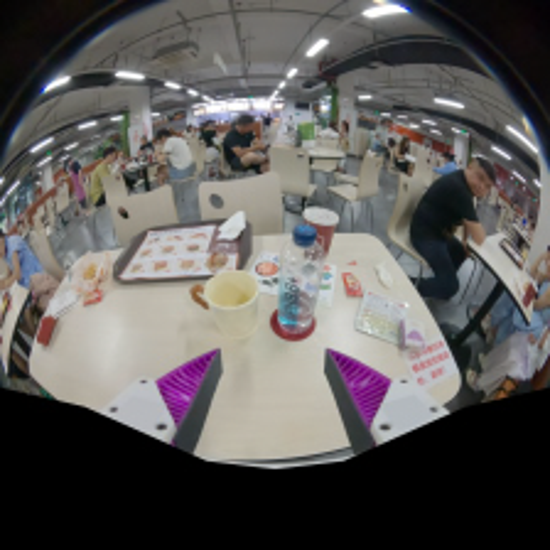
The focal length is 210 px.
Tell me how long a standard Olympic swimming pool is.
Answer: A standard Olympic swimming pool is 50 metres long.
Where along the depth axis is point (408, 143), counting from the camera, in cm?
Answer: 315.6 cm
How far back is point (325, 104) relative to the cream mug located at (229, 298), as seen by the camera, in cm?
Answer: 474.8 cm
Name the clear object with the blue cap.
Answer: A plastic bottle
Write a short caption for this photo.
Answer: Gripper at a busy food court table
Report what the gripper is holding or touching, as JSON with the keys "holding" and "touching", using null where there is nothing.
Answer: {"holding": null, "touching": null}
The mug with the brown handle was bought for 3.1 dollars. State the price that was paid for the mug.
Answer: The mug cost 3.1 dollars.
